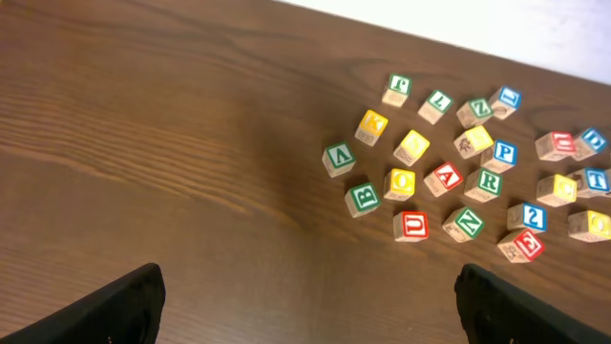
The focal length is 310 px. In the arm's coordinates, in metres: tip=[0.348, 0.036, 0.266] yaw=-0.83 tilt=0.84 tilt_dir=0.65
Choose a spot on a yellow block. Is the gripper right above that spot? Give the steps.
Yellow block: pixel (374, 122)
Going straight down, the gripper lands at: (279, 293)
Offset right in the image ≈ 0.113 m
Offset up in the image ≈ 0.208 m
Image right, in the arm's axes = (cos(yaw), sin(yaw)) = (cos(-0.83), sin(-0.83)) = (0.675, -0.738)
Image up, in the arm's axes = (-sin(yaw), cos(yaw)) = (0.738, 0.675)
Move = offset right × image right + offset up × image up = 0.113 × (0.675, -0.738) + 0.208 × (0.738, 0.675) = (0.230, 0.057) m
Goal = tip + move = (0.348, 0.036) + (0.230, 0.057) = (0.578, 0.093) m
Length of the move = √(0.230² + 0.057²) = 0.237 m
Lined up (within 0.02 m)? 0.237 ≥ 0.02, so no
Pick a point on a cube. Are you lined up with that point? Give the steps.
Cube: pixel (463, 225)
Going straight down, the gripper lands at: (279, 293)
Offset right in the image ≈ 0.213 m
Offset up in the image ≈ 0.077 m
Image right, in the arm's axes = (cos(yaw), sin(yaw)) = (cos(-0.83), sin(-0.83)) = (0.675, -0.738)
Image up, in the arm's axes = (-sin(yaw), cos(yaw)) = (0.738, 0.675)
Move = offset right × image right + offset up × image up = 0.213 × (0.675, -0.738) + 0.077 × (0.738, 0.675) = (0.201, -0.105) m
Goal = tip + move = (0.348, 0.036) + (0.201, -0.105) = (0.549, -0.069) m
Length of the move = √(0.201² + (-0.105)²) = 0.227 m
Lined up (within 0.02 m)? 0.227 ≥ 0.02, so no
